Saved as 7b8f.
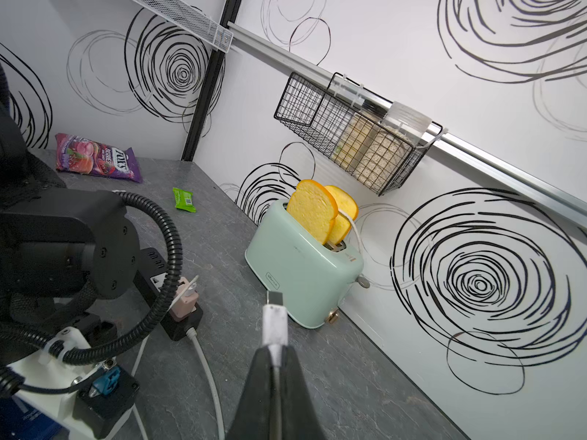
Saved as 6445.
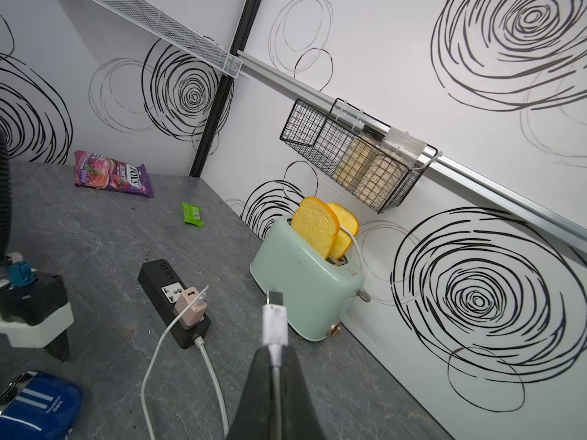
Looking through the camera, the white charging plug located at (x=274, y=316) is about 0.10 m away.
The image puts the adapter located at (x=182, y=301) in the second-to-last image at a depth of 0.33 m.
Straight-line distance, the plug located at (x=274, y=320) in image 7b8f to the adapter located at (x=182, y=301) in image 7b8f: 0.28 m.
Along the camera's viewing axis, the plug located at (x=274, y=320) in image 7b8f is 0.10 m out.
